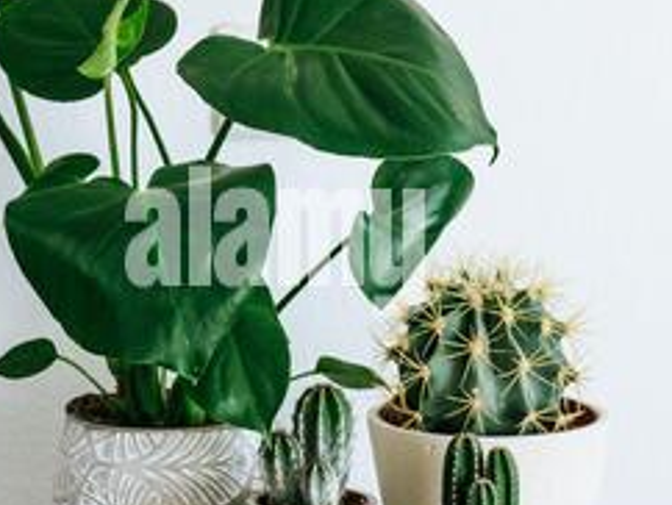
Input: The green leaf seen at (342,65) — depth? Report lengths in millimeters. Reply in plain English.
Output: Along the camera's viewing axis, the green leaf seen at (342,65) is 1459 mm out.
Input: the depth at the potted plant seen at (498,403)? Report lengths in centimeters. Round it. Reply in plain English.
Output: Along the camera's viewing axis, the potted plant seen at (498,403) is 156 cm out.
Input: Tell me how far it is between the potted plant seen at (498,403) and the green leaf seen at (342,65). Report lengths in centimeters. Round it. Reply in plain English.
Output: A straight line from the potted plant seen at (498,403) to the green leaf seen at (342,65) would be 25 cm long.
